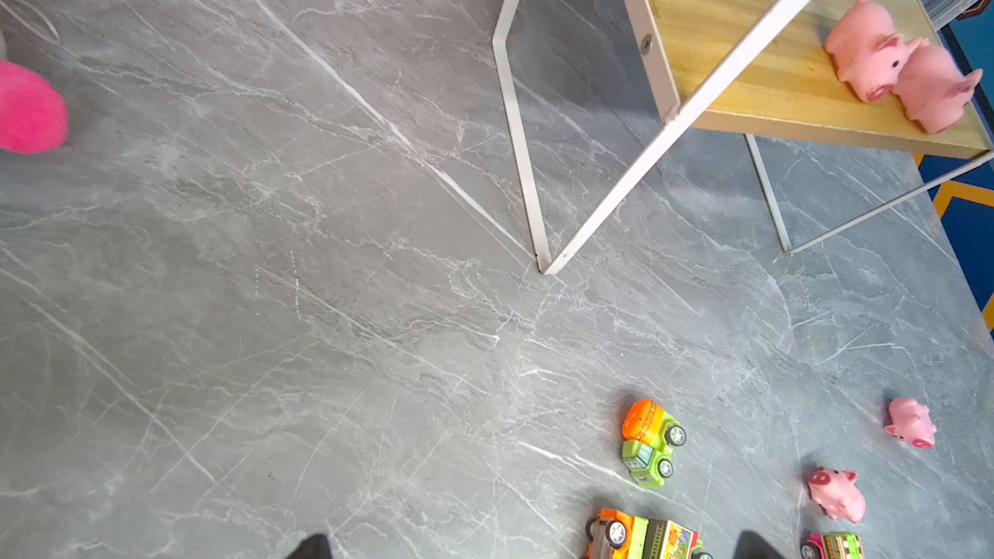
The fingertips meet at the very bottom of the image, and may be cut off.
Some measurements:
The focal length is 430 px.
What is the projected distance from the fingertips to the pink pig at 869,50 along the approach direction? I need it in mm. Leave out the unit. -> 201
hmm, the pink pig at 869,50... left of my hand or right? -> right
